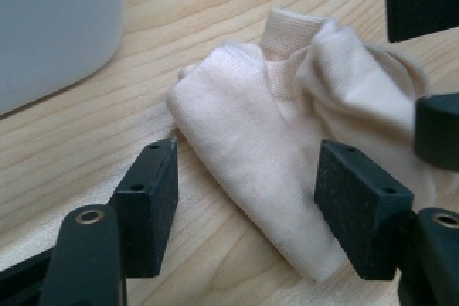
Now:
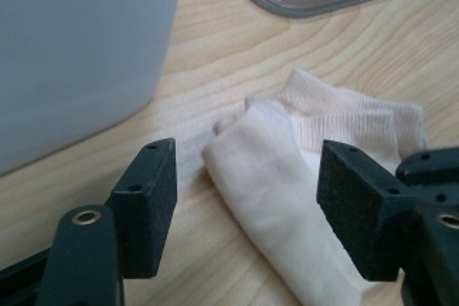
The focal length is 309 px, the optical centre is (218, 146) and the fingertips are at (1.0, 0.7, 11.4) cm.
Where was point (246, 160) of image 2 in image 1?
[214, 104]
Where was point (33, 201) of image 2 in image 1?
out of view
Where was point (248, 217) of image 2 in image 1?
[220, 166]
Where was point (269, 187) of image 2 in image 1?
[242, 134]
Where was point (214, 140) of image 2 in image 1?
[177, 86]
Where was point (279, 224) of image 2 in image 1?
[255, 171]
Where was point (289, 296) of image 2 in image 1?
[269, 248]
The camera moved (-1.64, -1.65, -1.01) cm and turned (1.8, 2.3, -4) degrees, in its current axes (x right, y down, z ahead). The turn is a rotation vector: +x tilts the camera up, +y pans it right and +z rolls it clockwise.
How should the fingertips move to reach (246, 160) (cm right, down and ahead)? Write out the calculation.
In image 1: (214, 104)
Lens distortion: small
With the camera's turn undone = (214, 104) rotated by (-1.8, -2.3, 4) degrees = (204, 113)
Disparity in y = 113 − 160 = -47 px
Pixels from centre = 113 − 146 = -33 px
Depth = (focal length × move down − pixels from centre × move ahead) / disparity = (309 × (-1.65) − (-33) × (-1.01)) / (-47) = (-509.85 − 33.33) / (-47) = -543.18 / (-47) = 11.6 cm
Right of the camera = (x − centre x) × depth / focal length = (246 − 218) × 11.6 / 309 = 1.1 cm
Down from the camera = (y − centre y) × depth / focal length = (160 − 146) × 11.6 / 309 = 0.5 cm
From the fingertips = (right, down, depth) − fingertips = (1.1, 0.5, 11.6) − (1.0, 0.7, 11.4) = (0.1, -0.2, 0.2) cm
Between the fingers? yes
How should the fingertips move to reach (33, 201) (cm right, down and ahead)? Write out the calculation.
In image 1: out of view, so can't triangulate
Depth by eye ≈ 11.1 cm
Right of the camera = (x − centre x) × depth / focal length = (33 − 218) × 11.1 / 309 = -6.6 cm
Down from the camera = (y − centre y) × depth / focal length = (201 − 146) × 11.1 / 309 = 2.0 cm
From the fingertips = (right, down, depth) − fingertips = (-6.6, 2.0, 11.1) − (1.0, 0.7, 11.4) = (-7.6, 1.3, -0.3) cm
Between the fingers? no
